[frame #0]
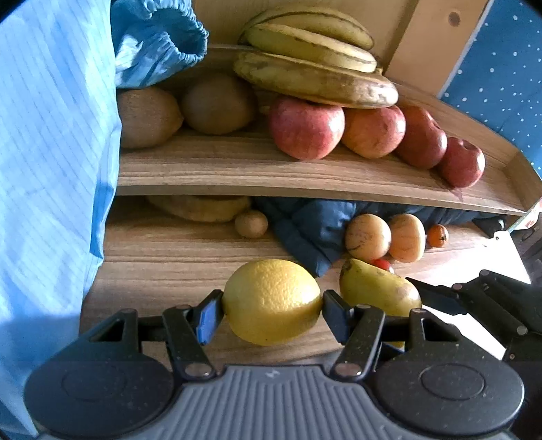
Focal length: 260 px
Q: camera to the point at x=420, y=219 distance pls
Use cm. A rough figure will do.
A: 28 centimeters
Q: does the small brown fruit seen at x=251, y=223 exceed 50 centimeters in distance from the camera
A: no
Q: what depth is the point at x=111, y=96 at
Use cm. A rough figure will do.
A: 13 centimeters
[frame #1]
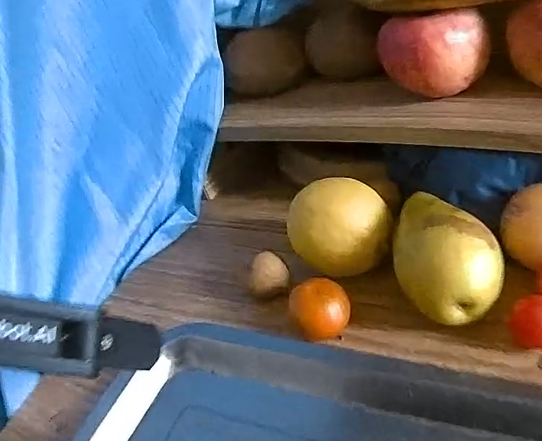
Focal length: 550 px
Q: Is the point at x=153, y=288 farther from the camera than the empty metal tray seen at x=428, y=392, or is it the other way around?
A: the point at x=153, y=288
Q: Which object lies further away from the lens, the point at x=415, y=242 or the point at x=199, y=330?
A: the point at x=199, y=330
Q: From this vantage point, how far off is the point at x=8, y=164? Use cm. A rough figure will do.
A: 31 centimeters
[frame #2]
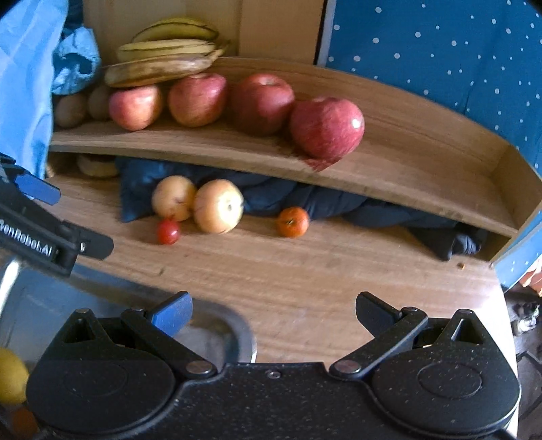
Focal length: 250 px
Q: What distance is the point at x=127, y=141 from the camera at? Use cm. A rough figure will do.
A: 24 centimeters
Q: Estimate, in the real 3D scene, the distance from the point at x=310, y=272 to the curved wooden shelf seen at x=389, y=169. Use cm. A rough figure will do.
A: 14 centimeters
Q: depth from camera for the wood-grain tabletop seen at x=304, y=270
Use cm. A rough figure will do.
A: 24 centimeters
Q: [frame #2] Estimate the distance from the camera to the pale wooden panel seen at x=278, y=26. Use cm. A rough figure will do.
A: 21 centimeters
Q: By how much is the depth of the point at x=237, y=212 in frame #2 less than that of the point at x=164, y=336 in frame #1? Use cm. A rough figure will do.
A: 8 centimeters
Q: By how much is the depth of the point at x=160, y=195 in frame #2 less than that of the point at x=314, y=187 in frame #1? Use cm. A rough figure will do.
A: 9 centimeters
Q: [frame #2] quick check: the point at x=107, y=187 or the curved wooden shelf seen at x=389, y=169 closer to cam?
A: the curved wooden shelf seen at x=389, y=169
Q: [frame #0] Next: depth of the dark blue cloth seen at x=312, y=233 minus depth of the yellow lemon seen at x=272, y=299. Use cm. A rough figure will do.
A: 11 centimeters
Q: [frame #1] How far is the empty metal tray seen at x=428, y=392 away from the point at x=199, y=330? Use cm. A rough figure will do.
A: 14 centimeters
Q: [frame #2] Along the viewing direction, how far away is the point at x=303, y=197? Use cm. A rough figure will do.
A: 26 centimeters
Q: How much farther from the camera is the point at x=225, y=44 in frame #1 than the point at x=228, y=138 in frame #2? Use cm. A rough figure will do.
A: 17 centimeters
